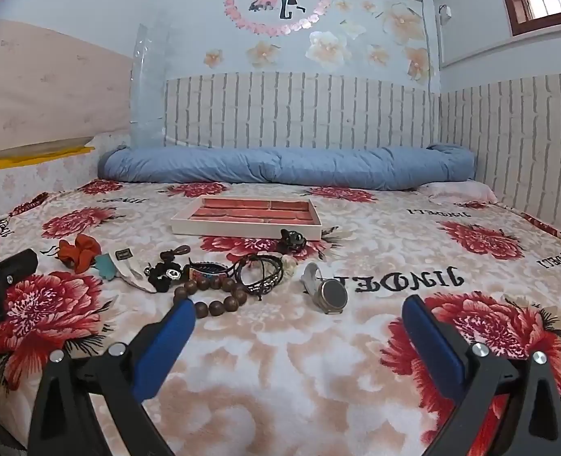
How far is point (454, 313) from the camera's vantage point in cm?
26.3

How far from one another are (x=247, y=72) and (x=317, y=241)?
4.257 ft

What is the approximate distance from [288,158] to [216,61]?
879mm

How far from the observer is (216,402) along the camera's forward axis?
16.4 centimetres

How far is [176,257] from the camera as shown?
437mm

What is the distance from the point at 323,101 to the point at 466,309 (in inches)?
55.83

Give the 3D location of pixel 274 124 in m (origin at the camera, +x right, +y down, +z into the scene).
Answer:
(-0.046, -0.630, 1.435)

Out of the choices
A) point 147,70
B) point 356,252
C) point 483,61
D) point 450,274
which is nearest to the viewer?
point 450,274

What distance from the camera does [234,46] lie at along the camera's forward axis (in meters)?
1.26

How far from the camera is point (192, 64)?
1.30 m

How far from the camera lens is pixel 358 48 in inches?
48.46

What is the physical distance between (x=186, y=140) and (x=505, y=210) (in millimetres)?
1835

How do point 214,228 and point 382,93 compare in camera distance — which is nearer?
point 214,228

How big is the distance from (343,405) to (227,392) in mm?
97

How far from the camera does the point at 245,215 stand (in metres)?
0.67

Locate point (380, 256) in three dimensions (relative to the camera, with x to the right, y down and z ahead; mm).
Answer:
(191, 55, 454)

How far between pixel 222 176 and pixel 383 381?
3.455ft

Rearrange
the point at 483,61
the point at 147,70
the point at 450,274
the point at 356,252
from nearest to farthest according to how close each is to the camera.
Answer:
the point at 450,274 → the point at 356,252 → the point at 483,61 → the point at 147,70

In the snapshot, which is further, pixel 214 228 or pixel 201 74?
pixel 201 74

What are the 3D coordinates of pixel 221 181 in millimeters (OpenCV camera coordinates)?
(-271, -209, 1113)

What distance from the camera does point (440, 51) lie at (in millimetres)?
1141

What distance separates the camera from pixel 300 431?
14.3 centimetres

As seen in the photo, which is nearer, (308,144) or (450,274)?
(450,274)
